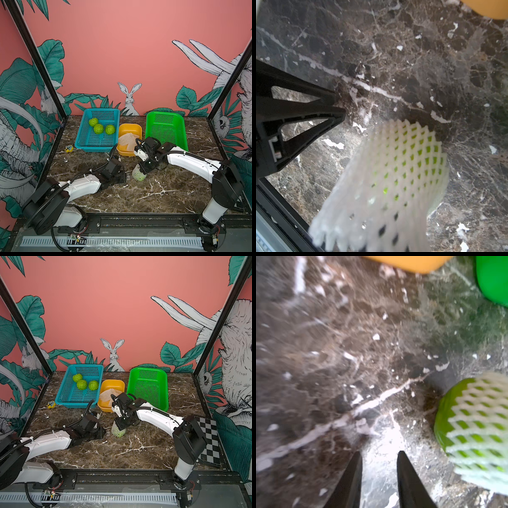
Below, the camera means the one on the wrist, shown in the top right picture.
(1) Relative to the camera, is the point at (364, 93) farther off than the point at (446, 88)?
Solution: Yes.
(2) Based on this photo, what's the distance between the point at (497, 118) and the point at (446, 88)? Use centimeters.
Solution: 5.4 cm.
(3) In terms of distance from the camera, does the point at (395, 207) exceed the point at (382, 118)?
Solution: No.
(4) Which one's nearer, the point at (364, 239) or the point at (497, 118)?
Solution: The point at (364, 239).
